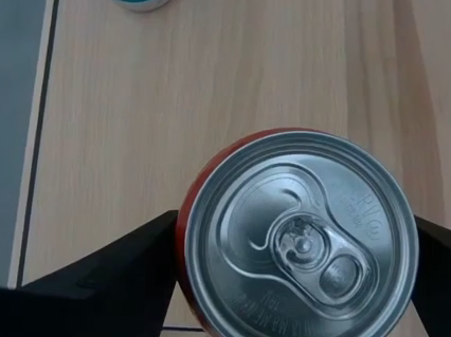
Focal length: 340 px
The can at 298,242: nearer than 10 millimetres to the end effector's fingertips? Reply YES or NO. NO
